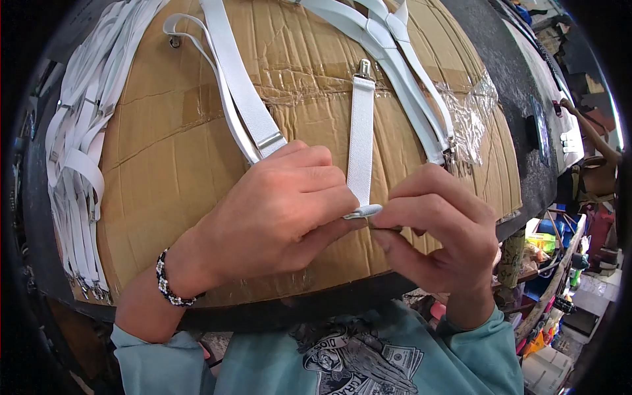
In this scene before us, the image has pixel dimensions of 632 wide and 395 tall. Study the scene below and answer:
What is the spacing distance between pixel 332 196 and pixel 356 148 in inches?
3.79

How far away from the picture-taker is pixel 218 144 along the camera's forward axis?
0.596ft

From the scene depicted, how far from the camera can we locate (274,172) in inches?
4.30

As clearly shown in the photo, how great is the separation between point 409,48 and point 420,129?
0.127m

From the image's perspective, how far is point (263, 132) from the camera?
0.577 feet

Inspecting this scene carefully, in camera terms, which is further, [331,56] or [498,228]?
[498,228]

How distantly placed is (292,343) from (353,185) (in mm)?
218

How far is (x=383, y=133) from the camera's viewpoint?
20.5 centimetres

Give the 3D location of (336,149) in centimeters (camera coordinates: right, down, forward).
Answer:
(1.5, -5.4, 19.8)

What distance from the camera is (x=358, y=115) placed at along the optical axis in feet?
0.642

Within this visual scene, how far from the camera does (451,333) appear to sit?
0.210 m

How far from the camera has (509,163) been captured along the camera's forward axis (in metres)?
0.227

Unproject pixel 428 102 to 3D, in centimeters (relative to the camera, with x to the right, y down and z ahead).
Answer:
(13.8, -12.9, 21.0)

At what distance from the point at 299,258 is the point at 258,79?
0.192 meters

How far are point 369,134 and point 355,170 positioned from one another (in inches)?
1.66

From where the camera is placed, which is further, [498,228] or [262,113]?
[498,228]

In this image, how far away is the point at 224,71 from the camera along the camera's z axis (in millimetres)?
167

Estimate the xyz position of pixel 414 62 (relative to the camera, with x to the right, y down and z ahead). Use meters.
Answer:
(0.124, -0.186, 0.200)

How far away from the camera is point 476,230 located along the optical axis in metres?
0.088

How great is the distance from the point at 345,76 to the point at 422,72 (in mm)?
109
